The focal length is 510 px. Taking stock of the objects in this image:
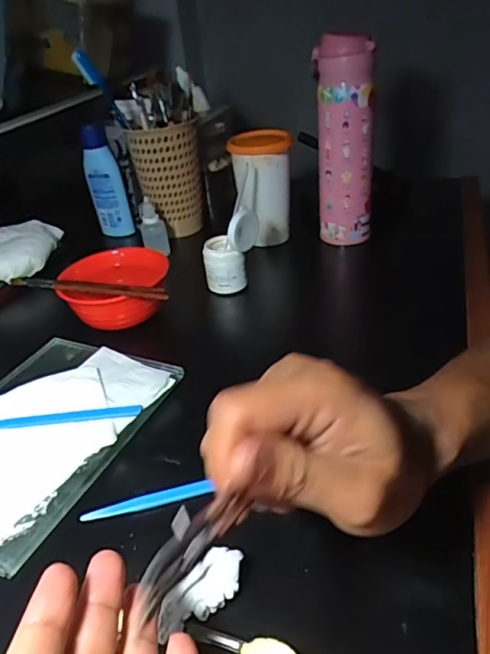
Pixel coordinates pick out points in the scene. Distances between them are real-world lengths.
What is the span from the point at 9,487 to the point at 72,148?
1.598 feet

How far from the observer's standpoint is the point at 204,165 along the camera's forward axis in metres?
0.706

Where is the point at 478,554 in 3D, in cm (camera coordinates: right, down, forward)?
(12.9, 12.6, 28.3)

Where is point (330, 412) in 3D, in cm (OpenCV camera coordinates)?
(3.5, 3.4, 20.7)

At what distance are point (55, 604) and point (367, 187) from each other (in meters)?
0.520

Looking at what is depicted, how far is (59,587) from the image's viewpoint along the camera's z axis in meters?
0.186

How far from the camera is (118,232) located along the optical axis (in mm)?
710

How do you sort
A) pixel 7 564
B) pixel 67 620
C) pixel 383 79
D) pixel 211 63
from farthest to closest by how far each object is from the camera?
1. pixel 211 63
2. pixel 383 79
3. pixel 7 564
4. pixel 67 620

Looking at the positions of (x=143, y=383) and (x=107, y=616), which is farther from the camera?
(x=143, y=383)

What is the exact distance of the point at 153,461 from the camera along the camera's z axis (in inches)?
14.56

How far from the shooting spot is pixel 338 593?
0.273m

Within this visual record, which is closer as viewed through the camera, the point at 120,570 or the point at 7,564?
the point at 120,570

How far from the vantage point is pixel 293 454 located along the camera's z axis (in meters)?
0.202

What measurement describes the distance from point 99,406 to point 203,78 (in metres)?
0.928

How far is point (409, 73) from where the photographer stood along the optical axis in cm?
75.3

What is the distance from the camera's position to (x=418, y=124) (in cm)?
95.2

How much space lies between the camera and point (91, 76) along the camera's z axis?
560 millimetres

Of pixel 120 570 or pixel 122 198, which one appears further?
pixel 122 198

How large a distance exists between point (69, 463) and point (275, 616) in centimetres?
17.6

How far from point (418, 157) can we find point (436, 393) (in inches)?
36.08

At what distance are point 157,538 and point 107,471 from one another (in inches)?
3.02

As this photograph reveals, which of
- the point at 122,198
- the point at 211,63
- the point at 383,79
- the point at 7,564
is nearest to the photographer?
the point at 7,564

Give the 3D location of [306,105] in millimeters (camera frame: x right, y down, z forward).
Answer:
(118, -425, 980)
